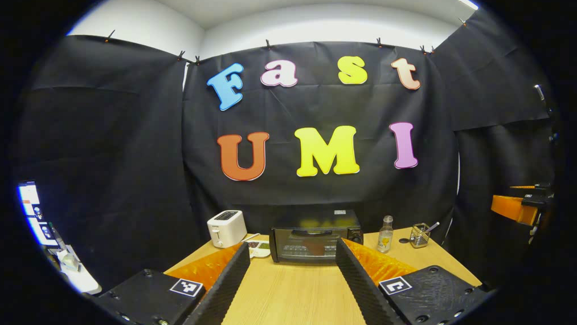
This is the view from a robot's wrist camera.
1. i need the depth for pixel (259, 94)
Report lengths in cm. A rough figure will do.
104cm
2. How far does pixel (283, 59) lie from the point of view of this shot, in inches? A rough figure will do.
40in
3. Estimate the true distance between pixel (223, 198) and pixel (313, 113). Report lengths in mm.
766mm
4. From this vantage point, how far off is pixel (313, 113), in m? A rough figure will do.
1.00m
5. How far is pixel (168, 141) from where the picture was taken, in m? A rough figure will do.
0.88m
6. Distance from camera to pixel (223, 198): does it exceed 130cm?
no
